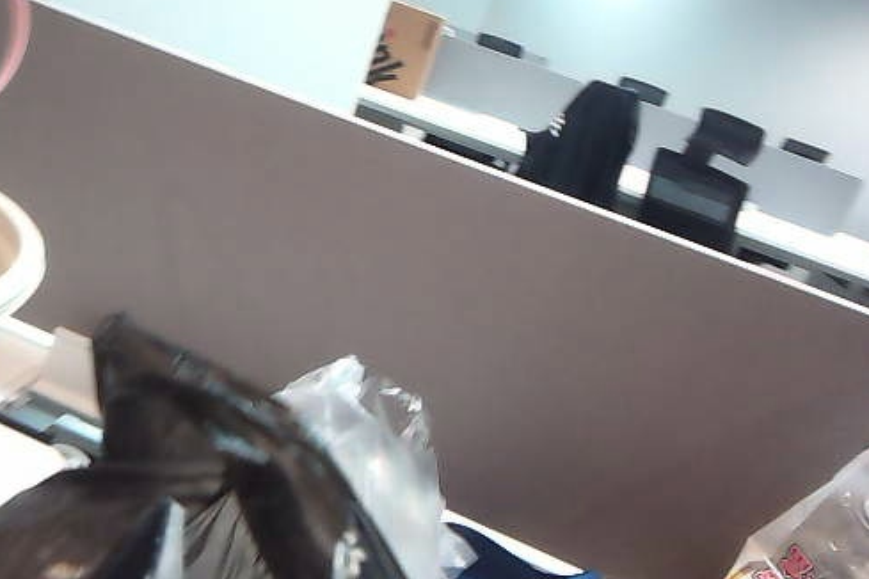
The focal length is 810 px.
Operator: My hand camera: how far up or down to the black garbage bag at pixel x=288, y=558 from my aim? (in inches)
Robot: 8.0 inches down
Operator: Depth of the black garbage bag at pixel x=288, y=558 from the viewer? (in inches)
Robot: Approx. 12.6 inches
